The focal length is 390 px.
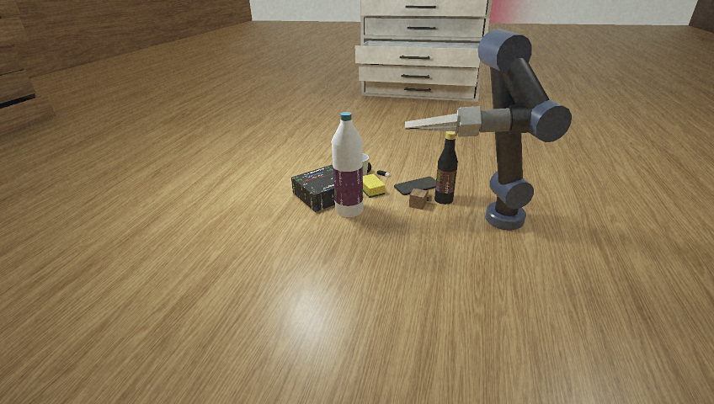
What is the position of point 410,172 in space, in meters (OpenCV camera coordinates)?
(0.198, -0.110, 1.459)

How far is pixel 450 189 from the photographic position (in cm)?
123.5

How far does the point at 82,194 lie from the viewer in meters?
1.360

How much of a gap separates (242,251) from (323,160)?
0.601m

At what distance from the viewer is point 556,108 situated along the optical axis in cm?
84.9

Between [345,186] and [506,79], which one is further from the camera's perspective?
[345,186]

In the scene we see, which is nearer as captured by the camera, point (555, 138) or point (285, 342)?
point (285, 342)

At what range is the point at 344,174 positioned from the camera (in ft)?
3.715

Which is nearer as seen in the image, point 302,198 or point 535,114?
point 535,114

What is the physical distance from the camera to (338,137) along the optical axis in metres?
1.092

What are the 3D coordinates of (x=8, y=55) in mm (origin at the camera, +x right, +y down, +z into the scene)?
(-1674, -702, 1898)

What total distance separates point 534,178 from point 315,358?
3.359ft

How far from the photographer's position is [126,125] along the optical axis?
1.951 meters

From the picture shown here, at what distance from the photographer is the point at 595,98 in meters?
2.177

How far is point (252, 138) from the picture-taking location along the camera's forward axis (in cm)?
177.5

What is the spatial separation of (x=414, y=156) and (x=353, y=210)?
49.1 cm

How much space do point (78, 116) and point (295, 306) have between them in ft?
6.299

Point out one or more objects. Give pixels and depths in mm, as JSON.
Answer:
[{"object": "bottle", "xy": [348, 168], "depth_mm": 1122}, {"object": "block", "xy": [418, 199], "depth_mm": 1222}, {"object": "box", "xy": [315, 188], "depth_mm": 1241}]
